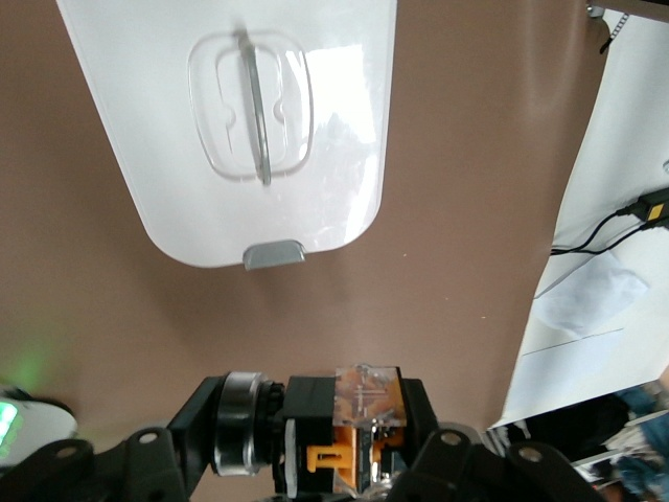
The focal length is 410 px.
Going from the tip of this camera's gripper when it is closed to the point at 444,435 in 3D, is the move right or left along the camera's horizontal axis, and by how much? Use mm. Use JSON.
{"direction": "right", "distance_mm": 41}

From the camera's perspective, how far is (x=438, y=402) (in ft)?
3.491

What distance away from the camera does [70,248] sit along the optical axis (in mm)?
544

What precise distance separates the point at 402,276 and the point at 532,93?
1.140 feet

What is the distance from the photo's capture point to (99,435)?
823 millimetres

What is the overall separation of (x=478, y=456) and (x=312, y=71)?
30.4 centimetres

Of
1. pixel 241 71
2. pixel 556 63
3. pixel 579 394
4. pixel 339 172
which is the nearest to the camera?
pixel 241 71

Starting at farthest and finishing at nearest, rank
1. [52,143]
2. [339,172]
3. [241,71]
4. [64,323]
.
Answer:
[64,323] > [52,143] > [339,172] > [241,71]

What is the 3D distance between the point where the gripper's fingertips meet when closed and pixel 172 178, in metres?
0.268

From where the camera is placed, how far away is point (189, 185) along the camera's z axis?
364mm

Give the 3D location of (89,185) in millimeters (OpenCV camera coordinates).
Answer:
(-306, -86, 495)

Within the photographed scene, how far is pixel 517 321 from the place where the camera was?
904 millimetres

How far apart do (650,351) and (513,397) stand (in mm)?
438

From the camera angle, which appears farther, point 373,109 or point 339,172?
point 339,172

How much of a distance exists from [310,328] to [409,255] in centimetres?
22.9

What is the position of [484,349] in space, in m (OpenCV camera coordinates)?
(0.344, 0.221, 0.947)

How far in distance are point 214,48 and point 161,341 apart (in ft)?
1.769

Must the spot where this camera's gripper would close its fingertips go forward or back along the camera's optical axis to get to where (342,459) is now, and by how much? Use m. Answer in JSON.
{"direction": "back", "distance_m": 0.040}

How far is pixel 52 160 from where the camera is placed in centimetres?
46.9

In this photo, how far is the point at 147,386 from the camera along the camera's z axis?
759 millimetres

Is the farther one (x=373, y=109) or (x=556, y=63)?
(x=556, y=63)

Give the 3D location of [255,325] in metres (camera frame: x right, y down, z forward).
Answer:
(-0.146, 0.125, 0.720)

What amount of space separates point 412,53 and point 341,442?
47.6 cm

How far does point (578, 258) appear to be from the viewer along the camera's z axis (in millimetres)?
817

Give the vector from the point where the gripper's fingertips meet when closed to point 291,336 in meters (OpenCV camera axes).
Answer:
(-0.077, 0.089, 0.596)

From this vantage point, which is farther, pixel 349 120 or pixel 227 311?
pixel 227 311

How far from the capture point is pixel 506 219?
692 millimetres
